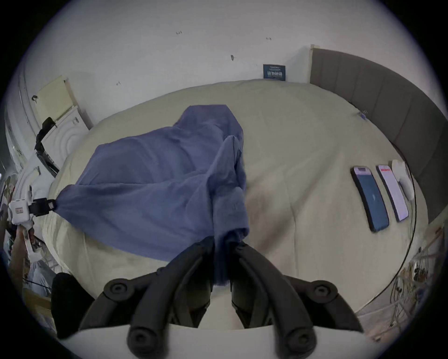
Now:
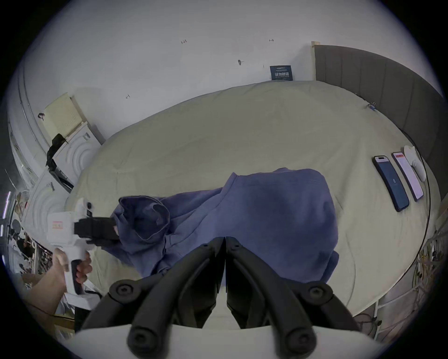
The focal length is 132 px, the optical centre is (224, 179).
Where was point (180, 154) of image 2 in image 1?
hidden
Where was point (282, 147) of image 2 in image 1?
[246, 147]
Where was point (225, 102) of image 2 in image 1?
[208, 97]
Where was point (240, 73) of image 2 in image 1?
[231, 68]
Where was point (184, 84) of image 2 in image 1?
[175, 75]
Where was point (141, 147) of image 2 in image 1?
[121, 136]
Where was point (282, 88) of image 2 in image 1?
[271, 87]
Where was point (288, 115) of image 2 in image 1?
[265, 114]
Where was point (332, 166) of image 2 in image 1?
[297, 172]
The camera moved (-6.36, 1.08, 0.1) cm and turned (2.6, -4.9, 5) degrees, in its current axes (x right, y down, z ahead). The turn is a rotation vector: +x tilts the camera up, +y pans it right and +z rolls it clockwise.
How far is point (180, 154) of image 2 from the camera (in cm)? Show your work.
In image 1: hidden, so can't triangulate
Depth ≈ 34.9 cm
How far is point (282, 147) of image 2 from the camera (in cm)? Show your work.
In image 1: (246, 147)
Lens distortion: too large to triangulate
Depth ≈ 27.3 cm
